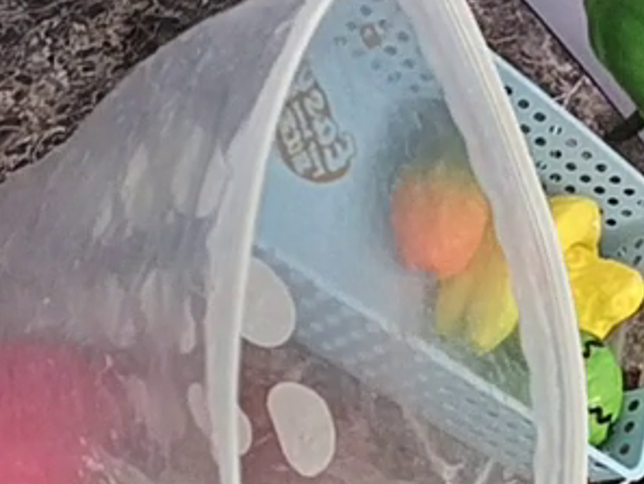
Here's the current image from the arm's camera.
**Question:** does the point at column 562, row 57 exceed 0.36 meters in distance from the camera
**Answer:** Yes.

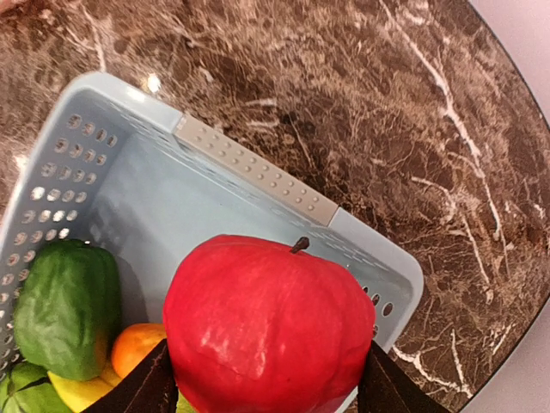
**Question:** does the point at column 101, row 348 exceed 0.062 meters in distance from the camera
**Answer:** Yes.

